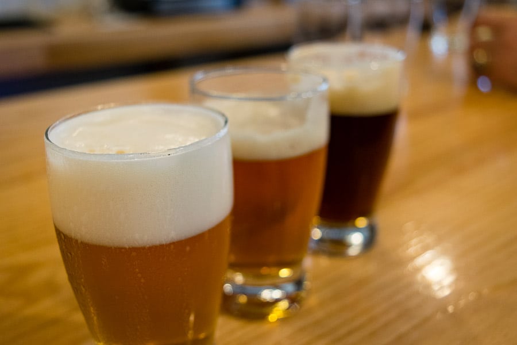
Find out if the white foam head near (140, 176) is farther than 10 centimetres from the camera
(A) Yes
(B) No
A
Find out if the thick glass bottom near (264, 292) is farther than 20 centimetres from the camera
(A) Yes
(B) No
A
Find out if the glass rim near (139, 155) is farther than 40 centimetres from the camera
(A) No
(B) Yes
A
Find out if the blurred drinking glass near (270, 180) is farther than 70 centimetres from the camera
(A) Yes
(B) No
B
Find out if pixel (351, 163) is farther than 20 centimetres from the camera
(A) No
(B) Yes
B
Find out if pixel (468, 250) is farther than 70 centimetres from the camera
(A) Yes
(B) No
B
